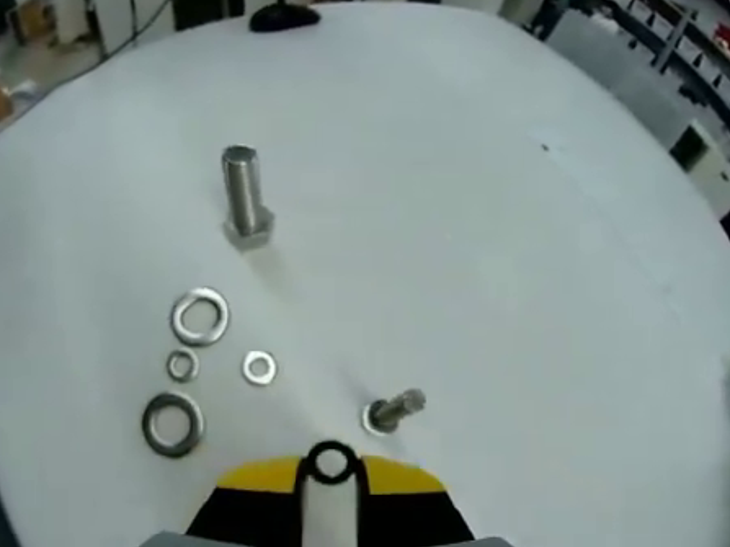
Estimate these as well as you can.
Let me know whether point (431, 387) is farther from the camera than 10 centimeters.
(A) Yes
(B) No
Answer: A
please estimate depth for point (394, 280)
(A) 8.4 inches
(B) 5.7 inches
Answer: A
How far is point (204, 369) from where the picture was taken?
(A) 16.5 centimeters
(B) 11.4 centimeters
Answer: A
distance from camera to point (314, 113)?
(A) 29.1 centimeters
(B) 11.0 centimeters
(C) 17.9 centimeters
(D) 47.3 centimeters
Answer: A
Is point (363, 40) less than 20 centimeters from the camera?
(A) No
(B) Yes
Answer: A
